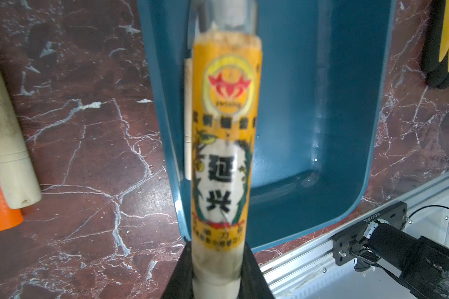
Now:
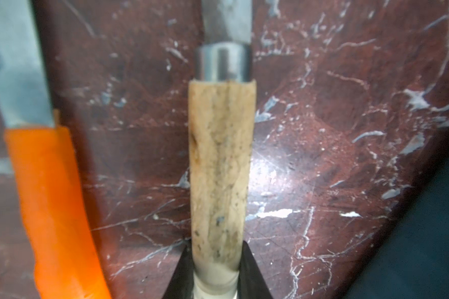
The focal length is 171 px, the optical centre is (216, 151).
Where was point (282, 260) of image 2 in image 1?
[119, 140]
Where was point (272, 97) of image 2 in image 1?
[48, 41]
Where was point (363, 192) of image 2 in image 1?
[141, 84]
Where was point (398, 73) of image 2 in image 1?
[108, 19]
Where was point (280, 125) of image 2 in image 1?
[60, 54]
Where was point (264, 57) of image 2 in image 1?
[33, 25]
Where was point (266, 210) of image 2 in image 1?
[83, 103]
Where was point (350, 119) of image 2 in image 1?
[98, 44]
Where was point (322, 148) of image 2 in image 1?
[93, 62]
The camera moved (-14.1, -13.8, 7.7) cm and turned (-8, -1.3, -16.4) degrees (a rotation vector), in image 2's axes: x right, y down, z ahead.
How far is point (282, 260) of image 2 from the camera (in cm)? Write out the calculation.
In image 1: (119, 140)
Lens distortion: small, but non-square pixels can throw off triangulation
Estimated depth ≈ 11.6 cm
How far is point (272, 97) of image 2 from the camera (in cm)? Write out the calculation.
In image 1: (48, 41)
Lens distortion: small, but non-square pixels can throw off triangulation
Estimated depth ≈ 6.9 cm
